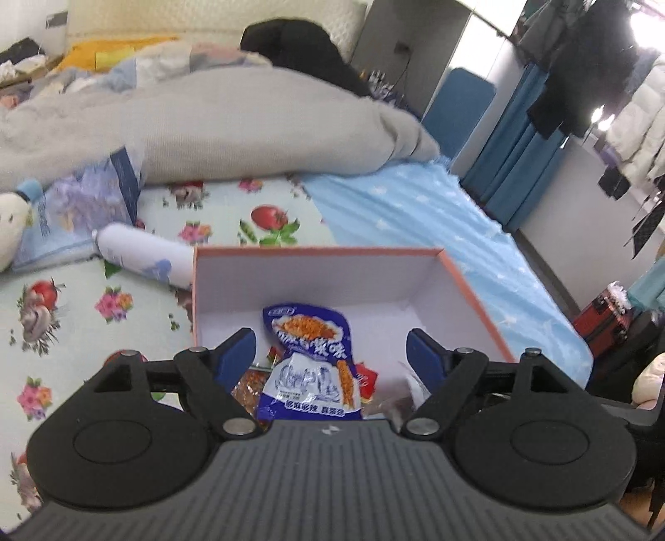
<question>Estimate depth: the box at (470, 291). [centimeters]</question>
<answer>38.4 cm</answer>
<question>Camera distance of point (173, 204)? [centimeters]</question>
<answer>50.2 cm</answer>
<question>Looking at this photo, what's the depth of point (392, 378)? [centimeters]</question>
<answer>39.5 cm</answer>
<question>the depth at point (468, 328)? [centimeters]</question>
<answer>38.3 cm</answer>
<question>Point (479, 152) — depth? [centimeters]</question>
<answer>217.5 cm</answer>
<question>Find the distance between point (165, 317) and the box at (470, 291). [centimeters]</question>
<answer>40.3 cm</answer>
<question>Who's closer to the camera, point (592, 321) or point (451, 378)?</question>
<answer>point (451, 378)</answer>
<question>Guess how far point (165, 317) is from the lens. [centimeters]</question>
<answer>35.9 cm</answer>
